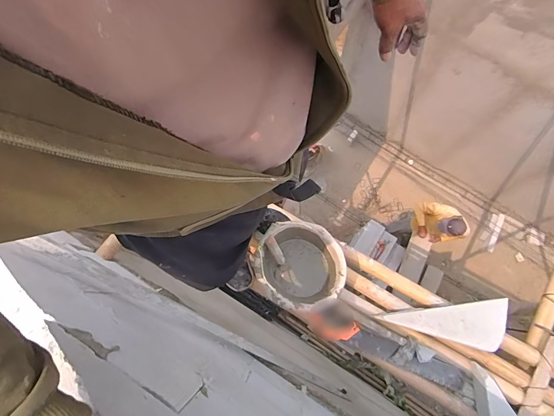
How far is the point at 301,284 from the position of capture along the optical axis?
120.8 centimetres

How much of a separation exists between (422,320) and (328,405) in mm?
467

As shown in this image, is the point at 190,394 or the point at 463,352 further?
the point at 463,352

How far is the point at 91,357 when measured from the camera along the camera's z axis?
0.51 m

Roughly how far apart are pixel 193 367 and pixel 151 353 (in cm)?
11.3

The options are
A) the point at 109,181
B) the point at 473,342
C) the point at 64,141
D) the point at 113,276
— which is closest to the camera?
the point at 64,141

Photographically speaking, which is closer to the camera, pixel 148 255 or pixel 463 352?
pixel 148 255

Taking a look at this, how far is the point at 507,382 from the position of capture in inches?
47.09

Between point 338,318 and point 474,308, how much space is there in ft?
1.58

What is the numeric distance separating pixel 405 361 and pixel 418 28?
107.4 cm

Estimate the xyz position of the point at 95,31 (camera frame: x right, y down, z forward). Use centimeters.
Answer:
(-7.7, -7.5, 14.5)

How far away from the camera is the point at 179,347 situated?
81.4cm

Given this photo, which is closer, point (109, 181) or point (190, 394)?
point (109, 181)

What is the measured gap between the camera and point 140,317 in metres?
0.84

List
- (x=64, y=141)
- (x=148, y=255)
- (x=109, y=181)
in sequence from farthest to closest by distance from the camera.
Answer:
1. (x=148, y=255)
2. (x=109, y=181)
3. (x=64, y=141)

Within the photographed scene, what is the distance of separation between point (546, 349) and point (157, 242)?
1.42 m

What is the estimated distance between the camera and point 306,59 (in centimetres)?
28.0

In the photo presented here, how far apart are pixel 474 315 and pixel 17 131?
4.550ft

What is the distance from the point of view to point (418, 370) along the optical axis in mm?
1193

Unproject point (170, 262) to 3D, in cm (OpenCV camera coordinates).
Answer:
(-18.6, 9.5, 59.5)

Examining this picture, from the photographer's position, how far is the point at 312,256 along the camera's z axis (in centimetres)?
123.0

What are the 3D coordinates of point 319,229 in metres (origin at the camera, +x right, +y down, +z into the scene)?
(0.138, 0.070, 1.121)

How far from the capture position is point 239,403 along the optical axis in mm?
714
